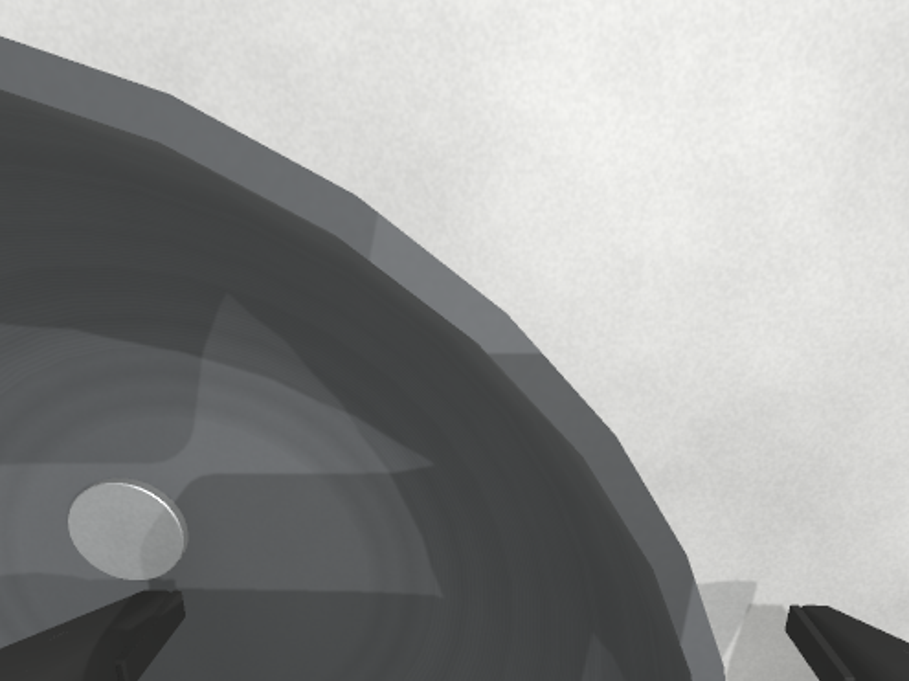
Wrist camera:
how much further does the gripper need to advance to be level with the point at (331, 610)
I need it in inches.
0.2 inches
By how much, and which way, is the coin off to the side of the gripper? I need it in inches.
2.2 inches left
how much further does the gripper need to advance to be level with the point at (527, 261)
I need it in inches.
0.3 inches
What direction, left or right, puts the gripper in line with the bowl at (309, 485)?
left
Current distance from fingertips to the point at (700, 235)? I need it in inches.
2.6 inches
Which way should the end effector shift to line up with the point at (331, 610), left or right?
left
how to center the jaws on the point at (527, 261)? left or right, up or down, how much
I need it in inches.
0.2 inches right; 2.1 inches up
